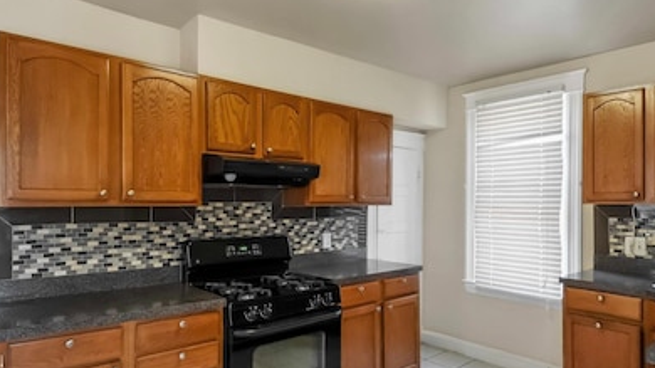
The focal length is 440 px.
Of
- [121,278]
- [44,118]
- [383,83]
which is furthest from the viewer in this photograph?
[383,83]

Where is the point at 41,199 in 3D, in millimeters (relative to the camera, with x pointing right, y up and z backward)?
(-1328, -75, -2074)

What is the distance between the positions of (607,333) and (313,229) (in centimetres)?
208

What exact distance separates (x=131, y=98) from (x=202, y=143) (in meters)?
0.44

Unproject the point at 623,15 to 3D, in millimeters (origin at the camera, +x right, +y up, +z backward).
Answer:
(1777, 1001, -2589)

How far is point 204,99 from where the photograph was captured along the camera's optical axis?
8.50 feet

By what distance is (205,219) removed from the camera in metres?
2.87

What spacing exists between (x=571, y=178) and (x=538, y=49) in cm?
101

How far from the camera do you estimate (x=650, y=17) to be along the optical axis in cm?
261

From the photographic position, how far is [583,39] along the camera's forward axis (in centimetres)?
297

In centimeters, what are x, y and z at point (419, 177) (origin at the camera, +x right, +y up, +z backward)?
(94, 6, -441)

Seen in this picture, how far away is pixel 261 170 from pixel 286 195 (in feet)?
2.01

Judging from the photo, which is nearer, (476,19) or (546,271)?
(476,19)

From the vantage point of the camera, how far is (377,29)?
2892 mm

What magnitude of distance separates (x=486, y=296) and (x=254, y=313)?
7.85ft

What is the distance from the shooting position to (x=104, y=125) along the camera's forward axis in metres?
2.26

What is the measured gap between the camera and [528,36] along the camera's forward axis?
9.60ft

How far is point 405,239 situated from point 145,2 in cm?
296

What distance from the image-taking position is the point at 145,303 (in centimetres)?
216

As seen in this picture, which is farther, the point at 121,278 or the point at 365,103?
the point at 365,103

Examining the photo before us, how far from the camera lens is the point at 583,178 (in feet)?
9.71

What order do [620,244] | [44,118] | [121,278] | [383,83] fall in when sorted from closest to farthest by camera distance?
[44,118]
[121,278]
[620,244]
[383,83]

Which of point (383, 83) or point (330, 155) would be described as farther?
point (383, 83)
